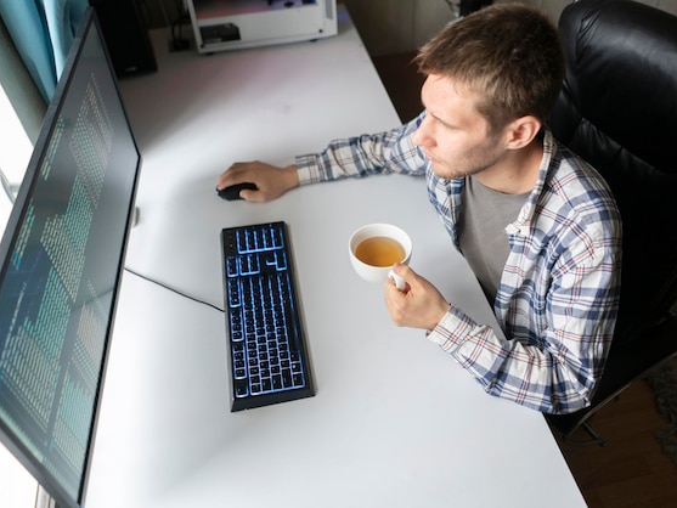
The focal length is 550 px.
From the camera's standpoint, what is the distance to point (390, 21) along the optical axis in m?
2.02

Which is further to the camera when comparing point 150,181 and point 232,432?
point 150,181

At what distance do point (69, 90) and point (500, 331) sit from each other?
76 centimetres

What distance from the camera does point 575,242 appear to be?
32.5 inches

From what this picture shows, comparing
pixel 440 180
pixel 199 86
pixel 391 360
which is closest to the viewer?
pixel 391 360

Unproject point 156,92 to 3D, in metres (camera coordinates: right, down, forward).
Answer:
(-0.50, -0.45, 1.52)

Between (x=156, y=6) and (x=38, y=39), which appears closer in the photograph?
(x=38, y=39)

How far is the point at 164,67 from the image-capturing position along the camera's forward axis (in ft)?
5.31

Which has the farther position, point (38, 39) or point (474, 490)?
point (38, 39)

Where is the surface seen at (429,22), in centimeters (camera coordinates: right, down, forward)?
(34, -87, 206)

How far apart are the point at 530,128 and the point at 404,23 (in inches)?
53.5

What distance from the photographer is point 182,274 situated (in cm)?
103

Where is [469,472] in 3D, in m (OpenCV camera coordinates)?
(0.18, 0.30, 0.75)

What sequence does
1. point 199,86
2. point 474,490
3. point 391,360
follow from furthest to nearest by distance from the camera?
point 199,86 > point 391,360 > point 474,490

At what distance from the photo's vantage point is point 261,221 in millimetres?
1142

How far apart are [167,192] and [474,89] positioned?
27.8 inches

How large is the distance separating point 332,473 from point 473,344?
0.93 ft

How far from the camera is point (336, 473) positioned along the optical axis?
29.9 inches

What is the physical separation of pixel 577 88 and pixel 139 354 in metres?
0.93

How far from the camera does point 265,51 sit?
5.43 feet

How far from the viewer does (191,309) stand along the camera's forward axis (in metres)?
0.97

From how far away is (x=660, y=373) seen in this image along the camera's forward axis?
1623 mm

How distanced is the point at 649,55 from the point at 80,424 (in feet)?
3.32
